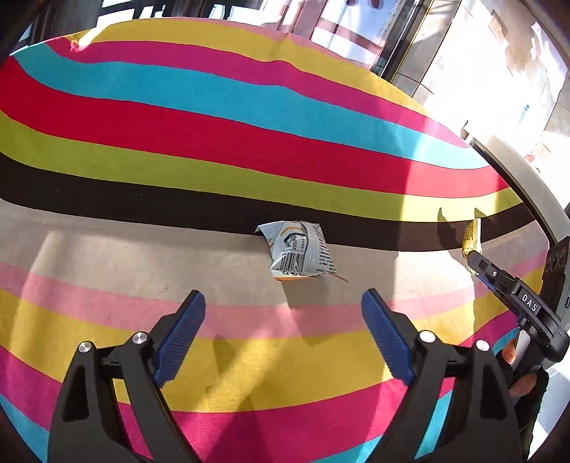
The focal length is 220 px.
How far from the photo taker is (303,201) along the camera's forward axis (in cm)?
22.5

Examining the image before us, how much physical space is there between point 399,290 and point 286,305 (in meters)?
0.120

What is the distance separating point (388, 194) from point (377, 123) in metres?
0.121

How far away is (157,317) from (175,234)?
0.213ft

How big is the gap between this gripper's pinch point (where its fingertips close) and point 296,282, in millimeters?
31

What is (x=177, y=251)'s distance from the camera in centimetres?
14.3

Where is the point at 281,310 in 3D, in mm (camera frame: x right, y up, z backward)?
(-1, -51, -141)

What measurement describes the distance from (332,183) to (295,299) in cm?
15.8

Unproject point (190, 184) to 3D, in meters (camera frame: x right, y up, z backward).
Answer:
(-0.087, 0.046, -0.188)

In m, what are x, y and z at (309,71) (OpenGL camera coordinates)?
(0.036, 0.231, -0.247)

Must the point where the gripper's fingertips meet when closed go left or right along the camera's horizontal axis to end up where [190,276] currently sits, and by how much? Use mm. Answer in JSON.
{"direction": "left", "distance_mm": 62}

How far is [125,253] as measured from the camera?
0.410 feet

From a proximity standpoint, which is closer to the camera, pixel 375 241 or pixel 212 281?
pixel 212 281

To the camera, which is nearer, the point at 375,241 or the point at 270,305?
the point at 270,305

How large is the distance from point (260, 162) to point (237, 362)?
0.639ft

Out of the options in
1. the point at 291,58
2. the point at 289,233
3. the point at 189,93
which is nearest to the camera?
the point at 289,233

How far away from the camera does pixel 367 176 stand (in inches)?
10.74

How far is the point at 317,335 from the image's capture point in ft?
0.446

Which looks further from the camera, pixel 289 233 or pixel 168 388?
pixel 289 233

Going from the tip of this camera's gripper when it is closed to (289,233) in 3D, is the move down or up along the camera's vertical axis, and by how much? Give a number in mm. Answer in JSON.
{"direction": "up", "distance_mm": 36}

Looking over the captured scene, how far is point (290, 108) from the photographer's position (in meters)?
0.251

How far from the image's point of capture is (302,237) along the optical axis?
15.0 cm

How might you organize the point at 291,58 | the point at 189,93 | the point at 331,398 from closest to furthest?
the point at 331,398, the point at 189,93, the point at 291,58

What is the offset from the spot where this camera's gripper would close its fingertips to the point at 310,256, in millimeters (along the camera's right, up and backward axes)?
(18, 20, -18)

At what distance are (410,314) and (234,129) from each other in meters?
0.271

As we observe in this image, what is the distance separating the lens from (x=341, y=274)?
0.589ft

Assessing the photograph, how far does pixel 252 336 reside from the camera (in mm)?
123
